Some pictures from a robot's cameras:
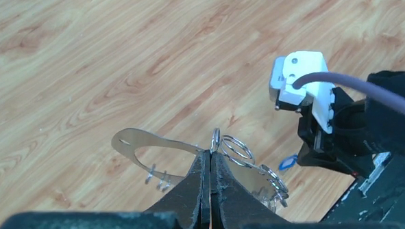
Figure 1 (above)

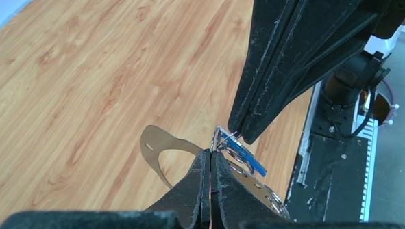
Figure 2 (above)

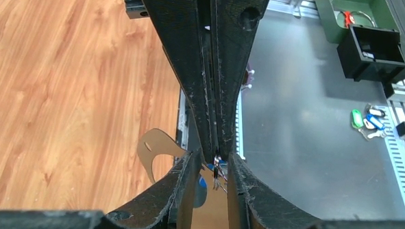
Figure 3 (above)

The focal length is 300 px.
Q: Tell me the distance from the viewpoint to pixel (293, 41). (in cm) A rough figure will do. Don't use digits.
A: seventy-seven centimetres
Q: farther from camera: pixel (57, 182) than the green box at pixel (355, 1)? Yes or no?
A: no
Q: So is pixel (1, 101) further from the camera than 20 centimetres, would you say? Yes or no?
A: yes
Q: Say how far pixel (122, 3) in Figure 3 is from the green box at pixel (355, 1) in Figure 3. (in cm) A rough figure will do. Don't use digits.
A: sixty-nine centimetres
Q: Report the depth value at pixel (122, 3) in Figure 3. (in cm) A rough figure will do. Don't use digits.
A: seventy-three centimetres
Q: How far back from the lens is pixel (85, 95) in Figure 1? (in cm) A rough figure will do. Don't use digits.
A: forty-nine centimetres
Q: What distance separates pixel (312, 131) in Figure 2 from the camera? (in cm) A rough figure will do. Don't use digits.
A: fifty-four centimetres
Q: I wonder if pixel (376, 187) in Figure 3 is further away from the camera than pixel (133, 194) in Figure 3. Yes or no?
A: yes
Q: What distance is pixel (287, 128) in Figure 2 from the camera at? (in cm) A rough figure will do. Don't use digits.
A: fifty-five centimetres
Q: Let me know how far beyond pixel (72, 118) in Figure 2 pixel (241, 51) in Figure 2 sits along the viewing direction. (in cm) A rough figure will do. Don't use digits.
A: nine centimetres
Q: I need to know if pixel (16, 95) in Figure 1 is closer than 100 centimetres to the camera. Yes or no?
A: yes
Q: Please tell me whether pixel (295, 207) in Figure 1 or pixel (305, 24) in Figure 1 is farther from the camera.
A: pixel (305, 24) in Figure 1
